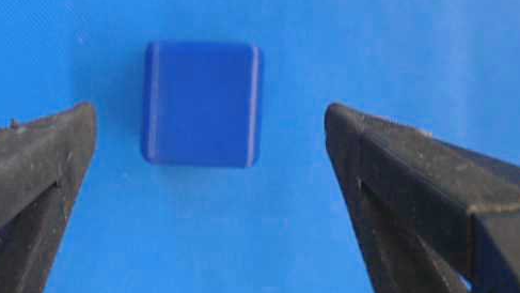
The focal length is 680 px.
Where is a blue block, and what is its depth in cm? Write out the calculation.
Pixel: (200, 104)
Edges: (199, 166), (203, 41)
Size in the image = sqrt((203 - 199)**2 + (166 - 41)**2) = 125 px
True size ~ 4.1 cm
Depth = focal length * true size / size in the image = 680 * 4.1 / 125 = 22.3 cm
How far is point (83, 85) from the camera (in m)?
0.258
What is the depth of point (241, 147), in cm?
22.1
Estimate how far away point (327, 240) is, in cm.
26.2
